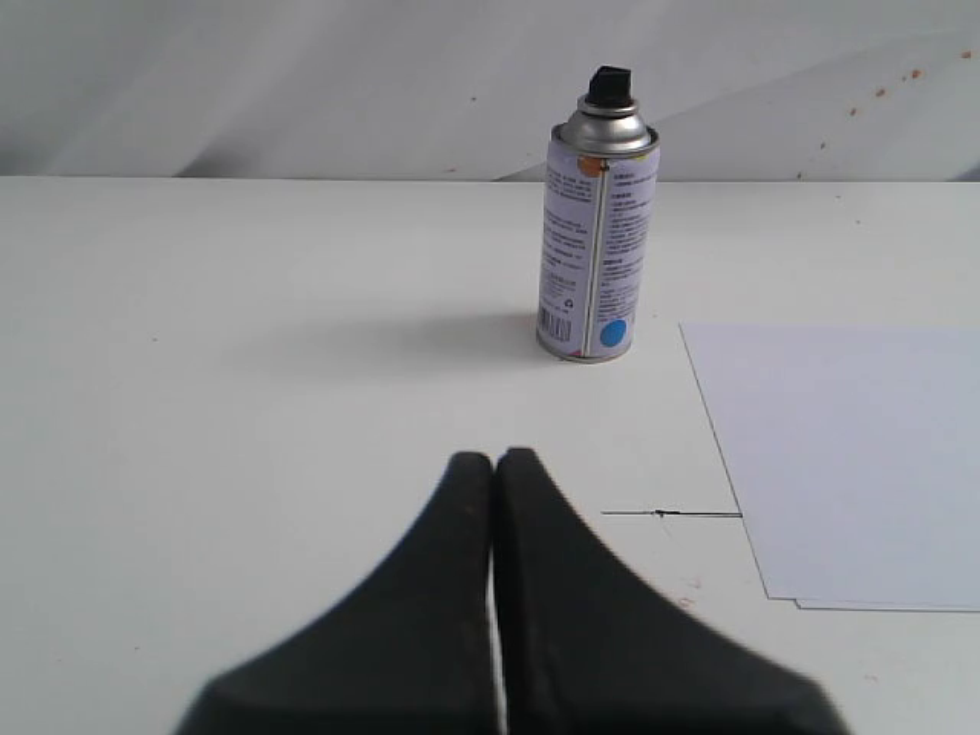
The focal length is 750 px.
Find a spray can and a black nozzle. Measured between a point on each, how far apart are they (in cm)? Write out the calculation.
Spray can: at (604, 153), depth ≈ 38.5 cm
Black nozzle: at (610, 83), depth ≈ 38.5 cm
Offset in the image plane ≈ 3.6 cm
Depth offset = 38.5 − 38.5 = 0.0 cm
Distance = √(offset in the image plane² + depth offset²) = √(3.6² + 0.0²) = 3.6 cm
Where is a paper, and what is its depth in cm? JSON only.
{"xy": [849, 427], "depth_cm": 40.5}
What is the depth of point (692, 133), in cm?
65.8
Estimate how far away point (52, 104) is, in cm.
64.3
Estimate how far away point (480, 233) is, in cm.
59.4
